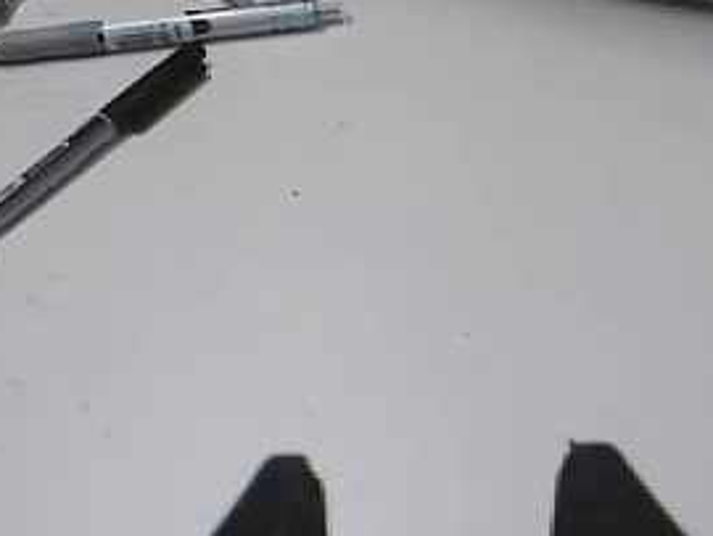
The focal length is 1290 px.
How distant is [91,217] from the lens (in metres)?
0.451

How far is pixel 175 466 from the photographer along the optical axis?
15.29 inches

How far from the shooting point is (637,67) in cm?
47.4

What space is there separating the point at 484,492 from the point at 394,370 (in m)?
0.050

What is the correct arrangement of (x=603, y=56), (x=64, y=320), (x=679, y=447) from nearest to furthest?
(x=679, y=447)
(x=64, y=320)
(x=603, y=56)

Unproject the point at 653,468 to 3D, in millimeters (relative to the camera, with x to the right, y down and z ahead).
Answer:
(86, 58, 371)

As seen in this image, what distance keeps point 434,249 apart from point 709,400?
0.103 meters

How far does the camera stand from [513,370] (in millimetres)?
396

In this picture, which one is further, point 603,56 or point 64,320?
point 603,56

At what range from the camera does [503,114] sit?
1.527 ft

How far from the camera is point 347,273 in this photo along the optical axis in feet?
1.399

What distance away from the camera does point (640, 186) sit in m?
0.438

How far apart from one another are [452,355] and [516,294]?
31 millimetres

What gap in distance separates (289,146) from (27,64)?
0.364 feet

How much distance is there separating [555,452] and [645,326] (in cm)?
5.4

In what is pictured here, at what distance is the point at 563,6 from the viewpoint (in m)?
0.499

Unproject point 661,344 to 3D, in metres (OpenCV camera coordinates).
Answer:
(0.095, 0.024, 0.397)

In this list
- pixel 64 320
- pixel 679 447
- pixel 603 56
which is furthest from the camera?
pixel 603 56

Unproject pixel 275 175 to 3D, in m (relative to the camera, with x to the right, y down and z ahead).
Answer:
(-0.028, -0.032, 0.456)

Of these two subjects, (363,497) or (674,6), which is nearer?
(363,497)

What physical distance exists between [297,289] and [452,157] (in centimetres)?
7.7

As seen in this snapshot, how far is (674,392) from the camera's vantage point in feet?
1.266

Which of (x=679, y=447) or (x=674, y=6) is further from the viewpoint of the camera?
(x=674, y=6)
